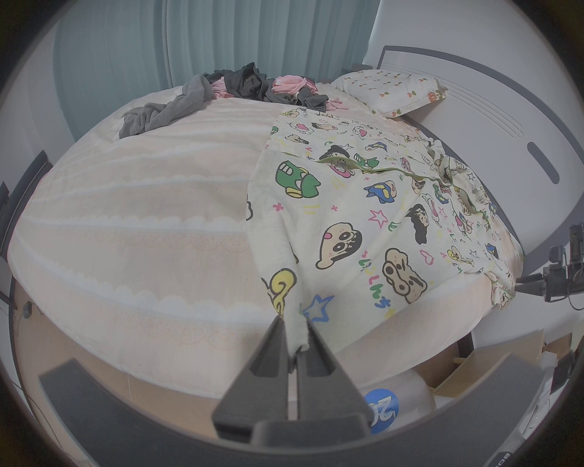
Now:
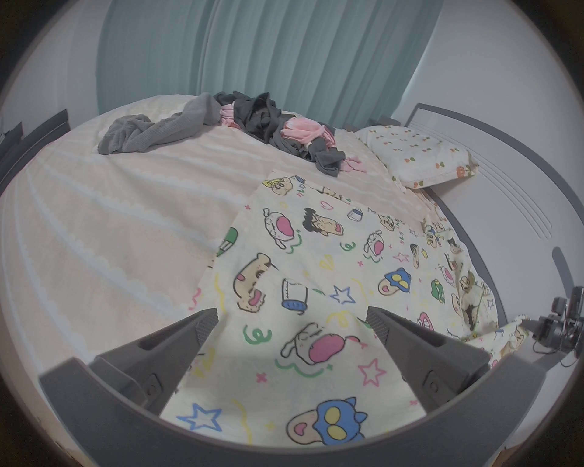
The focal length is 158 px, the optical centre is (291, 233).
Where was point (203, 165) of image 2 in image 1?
[225, 119]
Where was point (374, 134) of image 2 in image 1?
[349, 80]
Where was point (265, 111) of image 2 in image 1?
[253, 77]
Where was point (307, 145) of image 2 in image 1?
[295, 95]
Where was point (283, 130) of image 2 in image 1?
[273, 88]
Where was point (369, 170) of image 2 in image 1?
[350, 107]
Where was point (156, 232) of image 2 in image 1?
[217, 151]
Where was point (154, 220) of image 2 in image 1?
[210, 147]
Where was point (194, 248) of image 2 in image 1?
[250, 151]
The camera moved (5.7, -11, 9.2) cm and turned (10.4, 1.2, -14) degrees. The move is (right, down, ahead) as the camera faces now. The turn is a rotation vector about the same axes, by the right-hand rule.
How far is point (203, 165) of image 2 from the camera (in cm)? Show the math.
In image 1: (225, 119)
Lens distortion: too large to triangulate
Depth ≈ 23.9 cm
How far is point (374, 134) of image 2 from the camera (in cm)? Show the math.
In image 1: (349, 80)
Lens distortion: too large to triangulate
Depth ≈ 74.4 cm
